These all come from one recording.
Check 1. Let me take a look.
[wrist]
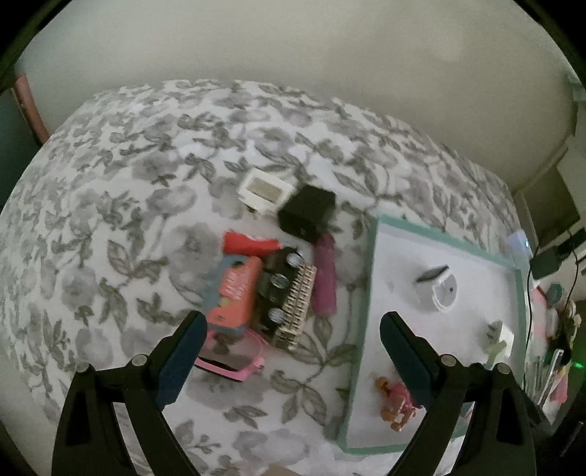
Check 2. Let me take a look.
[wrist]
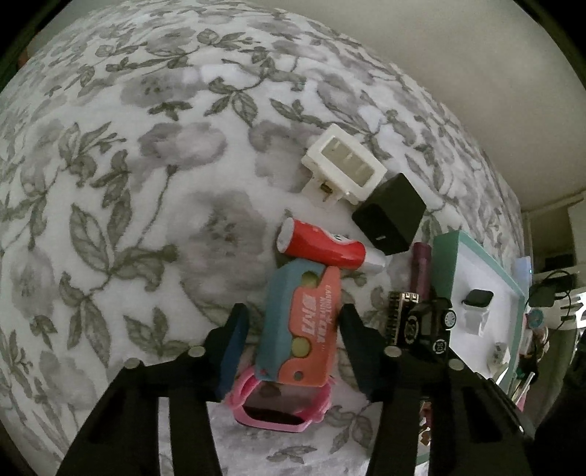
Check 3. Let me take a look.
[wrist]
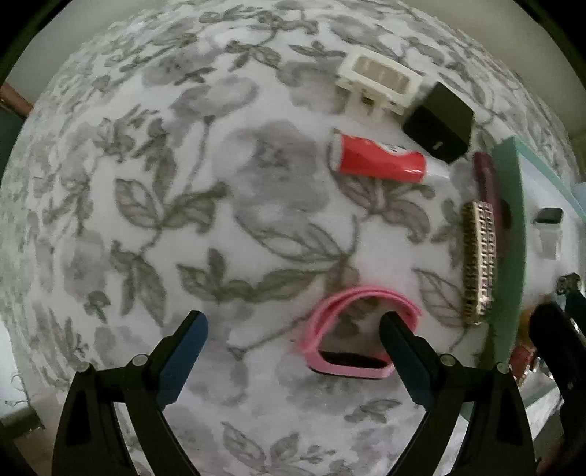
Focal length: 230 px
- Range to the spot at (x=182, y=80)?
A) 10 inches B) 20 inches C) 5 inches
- C
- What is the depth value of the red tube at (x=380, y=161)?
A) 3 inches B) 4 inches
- B
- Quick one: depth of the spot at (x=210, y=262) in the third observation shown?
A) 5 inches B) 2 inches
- A
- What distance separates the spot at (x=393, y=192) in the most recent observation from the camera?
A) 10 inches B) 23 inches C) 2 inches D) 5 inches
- D
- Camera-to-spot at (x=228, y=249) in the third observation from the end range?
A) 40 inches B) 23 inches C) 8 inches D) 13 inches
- C
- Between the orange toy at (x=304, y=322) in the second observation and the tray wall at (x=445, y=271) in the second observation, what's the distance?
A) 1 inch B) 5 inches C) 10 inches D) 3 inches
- B
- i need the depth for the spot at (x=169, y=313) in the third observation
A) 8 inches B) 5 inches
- B
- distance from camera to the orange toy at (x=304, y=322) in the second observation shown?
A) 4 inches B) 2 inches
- A
